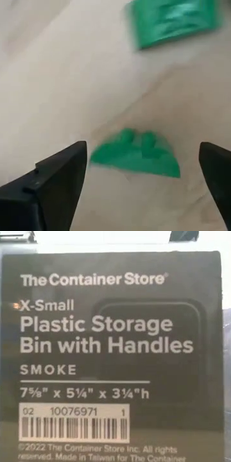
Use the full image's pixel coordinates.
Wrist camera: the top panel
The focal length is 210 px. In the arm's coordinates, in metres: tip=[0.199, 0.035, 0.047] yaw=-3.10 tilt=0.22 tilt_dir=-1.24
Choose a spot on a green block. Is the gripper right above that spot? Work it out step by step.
Green block: at (137, 154)
Where the gripper would land: (140, 129)
Offset right in the picture ≈ -0.003 m
Offset up in the picture ≈ -0.013 m
Picture right, in the arm's axes = (cos(yaw), sin(yaw)) = (cos(-3.10), sin(-3.10)) = (-0.999, -0.042)
Picture up, in the arm's axes = (-sin(yaw), cos(yaw)) = (0.042, -0.999)
Move = offset right × picture right + offset up × picture up = -0.003 × (-0.999, -0.042) + (-0.013) × (0.042, -0.999) = (0.002, 0.013) m
New position = tip + move = (0.199, 0.035) + (0.002, 0.013) = (0.201, 0.048) m
Distance to move = √(0.002² + 0.013²) = 0.013 m
Lined up (within 0.02 m)? 0.013 < 0.02, so yes
